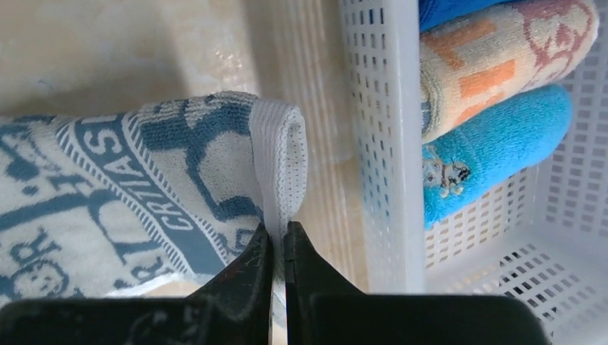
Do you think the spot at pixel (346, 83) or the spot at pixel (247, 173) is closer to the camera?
The spot at pixel (247, 173).
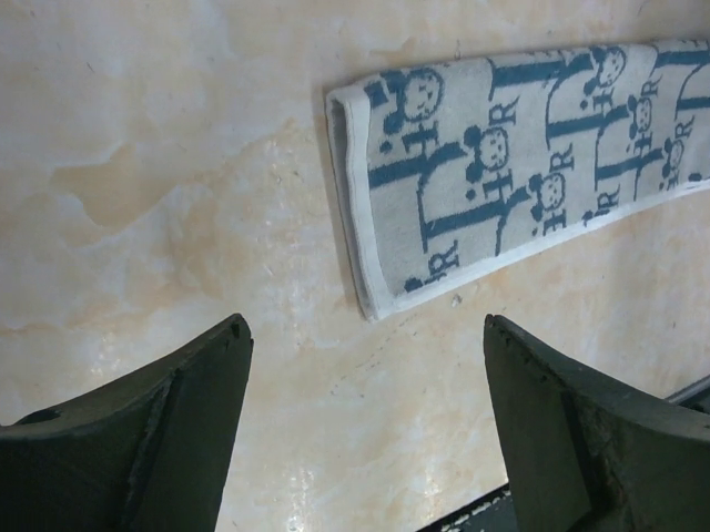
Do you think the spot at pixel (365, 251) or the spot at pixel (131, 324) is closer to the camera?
The spot at pixel (131, 324).
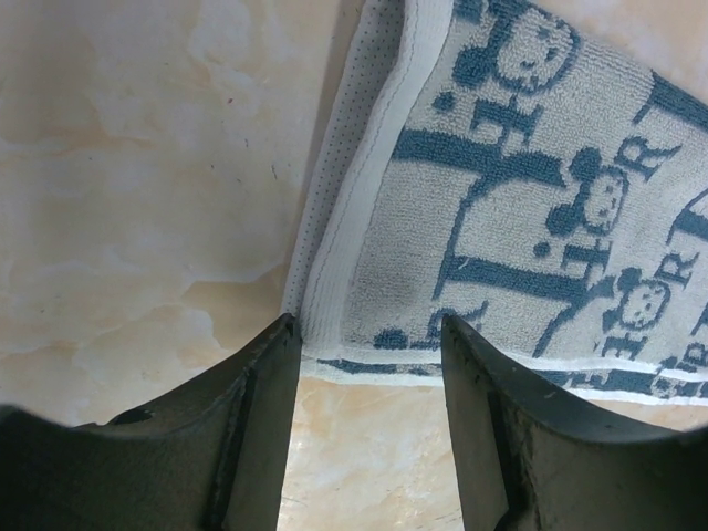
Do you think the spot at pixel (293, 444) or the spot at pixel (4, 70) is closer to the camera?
The spot at pixel (4, 70).
